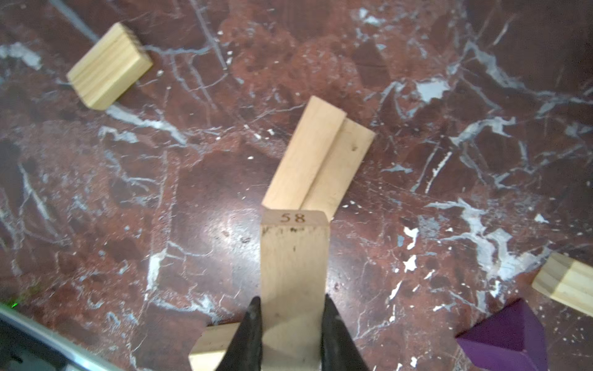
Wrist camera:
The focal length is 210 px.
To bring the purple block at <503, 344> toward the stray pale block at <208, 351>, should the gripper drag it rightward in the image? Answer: no
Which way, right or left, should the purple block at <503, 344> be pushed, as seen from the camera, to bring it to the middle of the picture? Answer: left
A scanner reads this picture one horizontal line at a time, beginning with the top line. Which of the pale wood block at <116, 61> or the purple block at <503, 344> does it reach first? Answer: the pale wood block
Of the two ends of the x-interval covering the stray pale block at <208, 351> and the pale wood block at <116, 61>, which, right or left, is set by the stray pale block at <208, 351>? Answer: right
